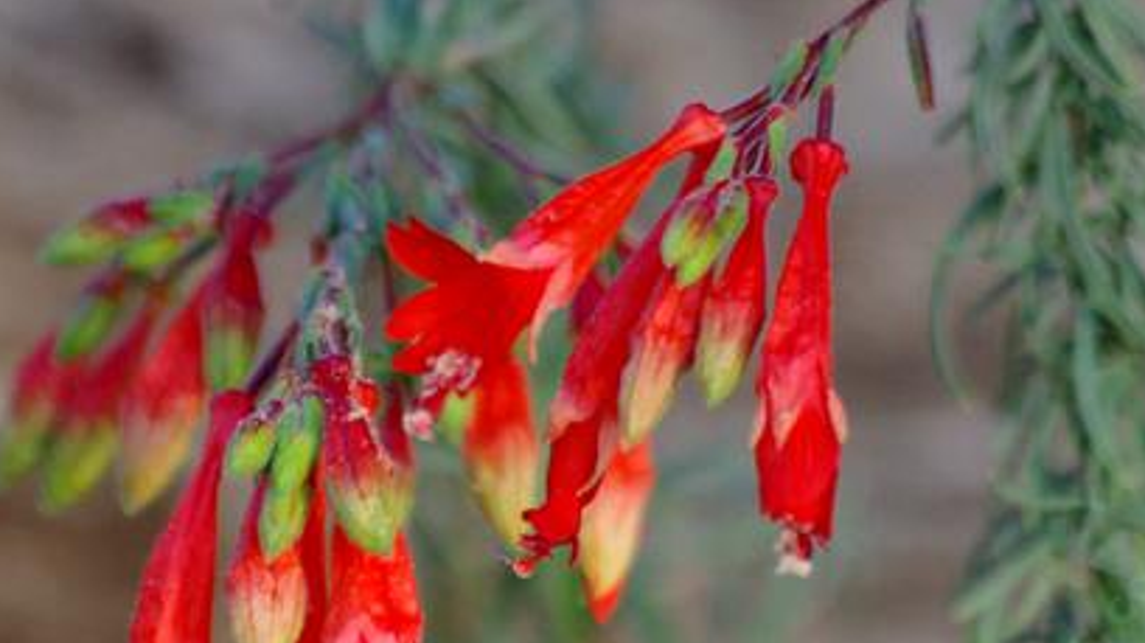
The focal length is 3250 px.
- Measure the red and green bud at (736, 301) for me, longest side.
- about 0.015 m
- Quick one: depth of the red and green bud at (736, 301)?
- about 0.214 m
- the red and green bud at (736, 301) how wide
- about 0.004 m
